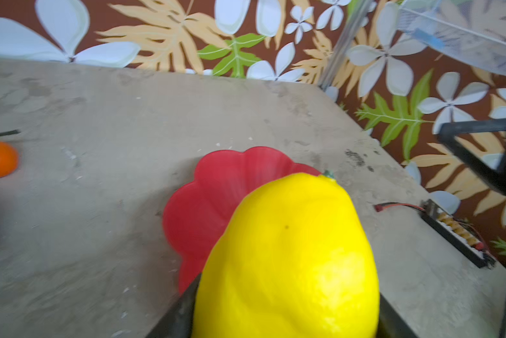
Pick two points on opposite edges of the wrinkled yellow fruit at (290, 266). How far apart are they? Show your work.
Real span ~ 5.7 cm
Edge pixels: (205, 266), (375, 266)
Span in the image = 375 - 205 = 170 px
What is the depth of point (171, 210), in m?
0.22
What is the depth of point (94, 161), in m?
0.28
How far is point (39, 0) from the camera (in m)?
0.35
